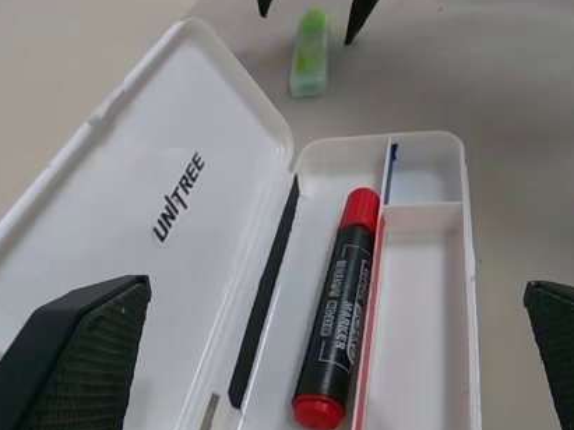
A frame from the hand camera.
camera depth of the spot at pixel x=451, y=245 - 239 mm
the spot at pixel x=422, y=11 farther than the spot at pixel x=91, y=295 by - 374 mm
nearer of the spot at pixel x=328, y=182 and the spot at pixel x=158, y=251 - the spot at pixel x=158, y=251
